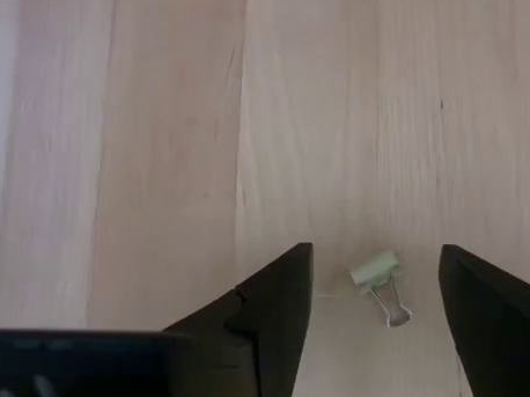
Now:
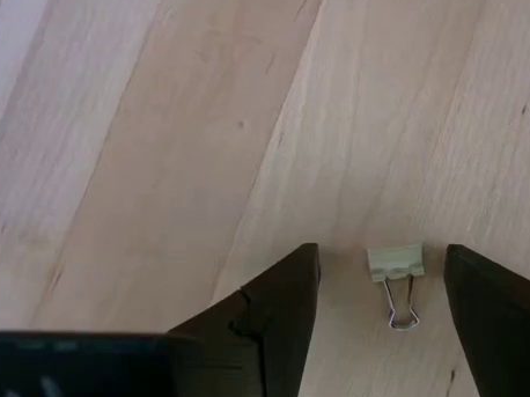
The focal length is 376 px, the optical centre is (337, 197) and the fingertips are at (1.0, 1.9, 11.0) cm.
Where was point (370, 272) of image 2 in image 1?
[356, 286]
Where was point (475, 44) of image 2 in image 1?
[382, 65]
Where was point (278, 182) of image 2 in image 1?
[253, 235]
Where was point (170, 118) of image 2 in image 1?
[143, 205]
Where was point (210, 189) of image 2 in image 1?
[198, 258]
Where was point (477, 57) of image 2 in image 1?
[388, 74]
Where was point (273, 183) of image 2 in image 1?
[250, 237]
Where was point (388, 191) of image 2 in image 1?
[350, 210]
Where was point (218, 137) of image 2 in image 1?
[190, 209]
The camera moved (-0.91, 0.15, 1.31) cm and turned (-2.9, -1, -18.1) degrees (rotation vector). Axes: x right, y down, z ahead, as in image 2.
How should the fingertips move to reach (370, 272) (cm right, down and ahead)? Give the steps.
Match in image 1: (356, 286)
Lens distortion: small
Corrected for the turn = (356, 286) rotated by (2.9, 1, 18.1) degrees = (337, 269)
Disparity in x = 337 − 370 = -33 px
Pixels from centre = 337 − 337 = 0 px
Depth = (focal length × move right − pixels from centre × move ahead) ÷ disparity = (376 × (-0.91) − 0 × 1.31) ÷ (-33) = (-342.16 − 0) ÷ (-33) = -342.16 ÷ (-33) = 10.4 cm
Right of the camera = (x − centre x) × depth ÷ focal length = (370 − 337) × 10.4 ÷ 376 = 0.9 cm
Down from the camera = (y − centre y) × depth ÷ focal length = (272 − 197) × 10.4 ÷ 376 = 2.1 cm
Offset = (right, down, depth) − fingertips = (0.9, 2.1, 10.4) − (1.0, 1.9, 11.0) = (-0.1, 0.2, -0.6) cm
If I closed now, would that point be between the fingertips? yes
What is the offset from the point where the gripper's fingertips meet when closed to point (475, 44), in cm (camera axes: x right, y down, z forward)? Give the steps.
Match in image 1: (382, 65)
Lens distortion: small
Corrected for the turn = (382, 65) rotated by (2.9, 1, 18.1) degrees = (432, 65)
Disparity in x = 432 − 475 = -43 px
Pixels from centre = 432 − 337 = 95 px
Depth = (focal length × move right − pixels from centre × move ahead) ÷ disparity = (376 × (-0.91) − 95 × 1.31) ÷ (-43) = (-342.16 − 124.45) ÷ (-43) = -466.61 ÷ (-43) = 10.9 cm
Right of the camera = (x − centre x) × depth ÷ focal length = (475 − 337) × 10.9 ÷ 376 = 4.0 cm
Down from the camera = (y − centre y) × depth ÷ focal length = (44 − 197) × 10.9 ÷ 376 = -4.4 cm
Offset = (right, down, depth) − fingertips = (4.0, -4.4, 10.9) − (1.0, 1.9, 11.0) = (3.0, -6.3, -0.1) cm
If I closed now, would that point be between the fingertips? no
